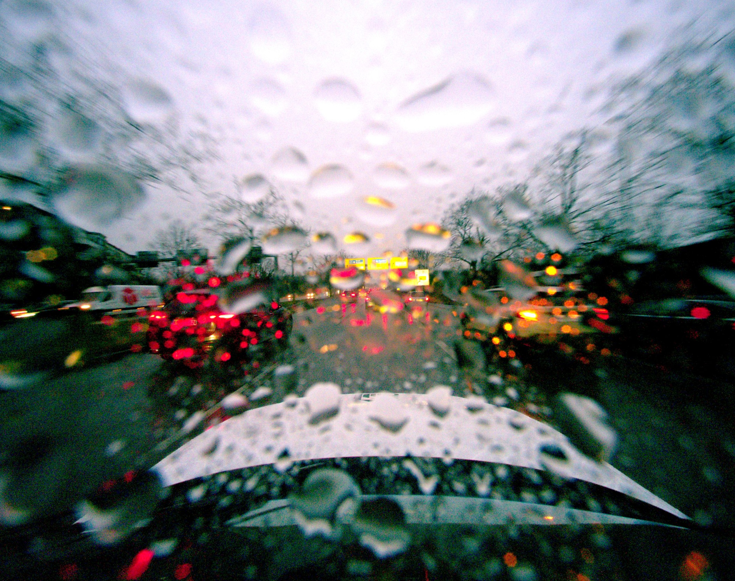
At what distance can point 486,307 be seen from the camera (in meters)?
7.06

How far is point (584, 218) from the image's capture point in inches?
665

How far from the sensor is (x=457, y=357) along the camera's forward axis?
6323 millimetres

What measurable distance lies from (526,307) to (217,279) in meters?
67.0

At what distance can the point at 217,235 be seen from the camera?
1945cm

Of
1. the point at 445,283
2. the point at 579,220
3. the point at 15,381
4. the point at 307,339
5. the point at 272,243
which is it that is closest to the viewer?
the point at 15,381

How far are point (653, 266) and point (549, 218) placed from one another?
5.78 metres

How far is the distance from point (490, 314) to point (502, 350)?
1.47 metres

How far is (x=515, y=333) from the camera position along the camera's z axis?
5.27 m

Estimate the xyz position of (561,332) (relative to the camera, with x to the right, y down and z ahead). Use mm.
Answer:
(3410, 774, 4978)

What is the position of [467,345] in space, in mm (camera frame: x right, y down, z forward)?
(2688, 1571, 7795)

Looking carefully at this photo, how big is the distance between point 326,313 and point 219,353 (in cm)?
4251

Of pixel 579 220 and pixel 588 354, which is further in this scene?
pixel 579 220

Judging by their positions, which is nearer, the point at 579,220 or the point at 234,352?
the point at 234,352

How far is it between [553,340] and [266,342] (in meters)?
6.60

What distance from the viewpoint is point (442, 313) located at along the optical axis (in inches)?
1840

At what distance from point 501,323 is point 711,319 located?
3.32 m

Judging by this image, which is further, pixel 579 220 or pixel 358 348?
pixel 358 348

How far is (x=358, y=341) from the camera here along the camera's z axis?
1858 inches

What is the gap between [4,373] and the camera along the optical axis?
188 inches

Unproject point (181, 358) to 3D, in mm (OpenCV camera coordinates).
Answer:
(-3198, 1150, 4603)

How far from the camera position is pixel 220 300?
5.22 meters

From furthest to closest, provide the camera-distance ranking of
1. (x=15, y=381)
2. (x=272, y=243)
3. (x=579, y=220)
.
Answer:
(x=272, y=243)
(x=579, y=220)
(x=15, y=381)
